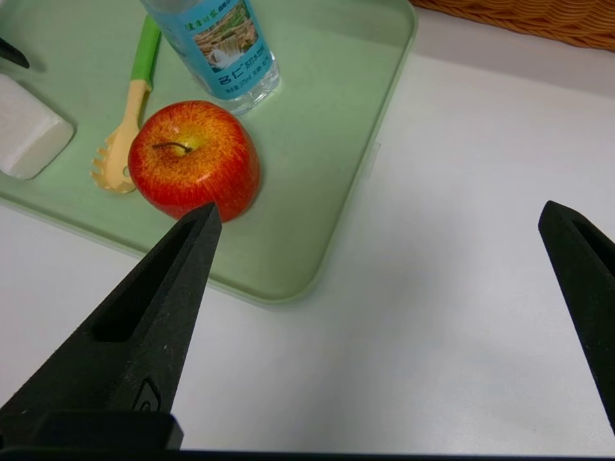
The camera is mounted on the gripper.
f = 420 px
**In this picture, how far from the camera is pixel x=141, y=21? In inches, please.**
Approximately 15.3 in.

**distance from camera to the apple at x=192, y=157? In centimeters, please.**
Approximately 25.4 cm.

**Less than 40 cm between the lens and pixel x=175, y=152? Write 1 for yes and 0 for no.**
1

